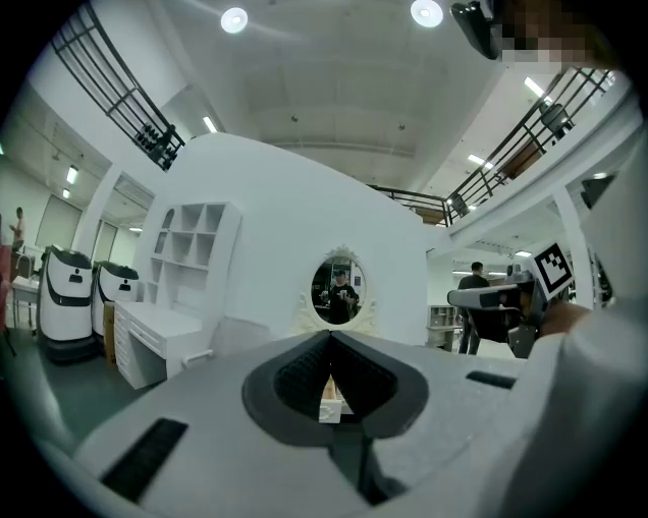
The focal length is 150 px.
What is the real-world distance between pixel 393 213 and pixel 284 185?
118.4 cm

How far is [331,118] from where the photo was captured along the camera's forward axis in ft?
11.343

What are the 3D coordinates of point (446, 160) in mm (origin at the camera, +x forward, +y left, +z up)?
(3261, -3566, 2880)

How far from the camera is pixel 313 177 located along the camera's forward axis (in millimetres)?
1557

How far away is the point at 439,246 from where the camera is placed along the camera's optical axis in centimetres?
314.2

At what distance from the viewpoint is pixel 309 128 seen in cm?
382.3

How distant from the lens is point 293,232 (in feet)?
4.604

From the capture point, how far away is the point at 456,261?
4.343 meters

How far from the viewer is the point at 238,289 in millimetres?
1301

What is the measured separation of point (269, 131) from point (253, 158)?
11.775ft

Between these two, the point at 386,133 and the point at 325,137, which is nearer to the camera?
the point at 386,133

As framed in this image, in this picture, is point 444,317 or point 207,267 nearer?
point 207,267

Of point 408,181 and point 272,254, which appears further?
point 408,181

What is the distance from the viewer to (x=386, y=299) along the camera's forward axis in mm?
1238

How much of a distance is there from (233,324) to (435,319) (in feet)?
16.917

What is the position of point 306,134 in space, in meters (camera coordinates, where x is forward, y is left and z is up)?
(4.040, 0.579, 3.920)

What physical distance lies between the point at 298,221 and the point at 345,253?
0.556 metres
